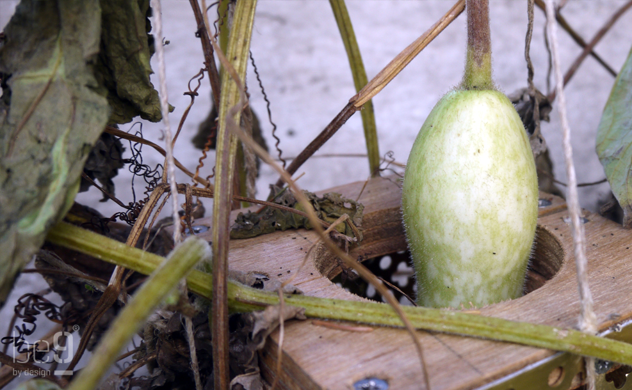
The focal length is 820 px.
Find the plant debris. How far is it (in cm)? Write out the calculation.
Pixel: (297, 221)
Edges: (232, 226), (364, 207)
Span in pixels = √((364 − 232)² + (226 − 207)²) = 133 px
Actual span ≈ 5.2 cm
Distance from the camera = focal length × actual span / span in pixels = 820 × 5.2 / 133 = 32.1 cm
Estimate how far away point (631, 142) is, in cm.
30.3
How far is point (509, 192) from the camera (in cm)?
27.6
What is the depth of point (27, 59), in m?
0.243
